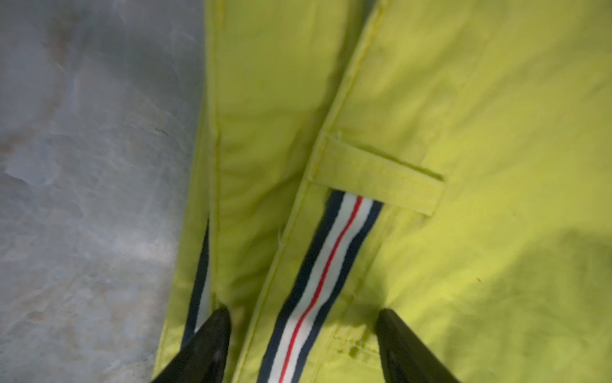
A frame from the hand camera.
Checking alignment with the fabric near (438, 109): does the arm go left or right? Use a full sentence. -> In the photo, the fabric near (438, 109) is found to the right of the gripper.
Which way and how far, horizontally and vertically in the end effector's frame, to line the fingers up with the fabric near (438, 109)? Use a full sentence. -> To line the gripper up with the fabric near (438, 109) in its own frame, it should move 4.8 centimeters right and 7.9 centimeters up.
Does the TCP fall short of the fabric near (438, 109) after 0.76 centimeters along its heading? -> Yes.
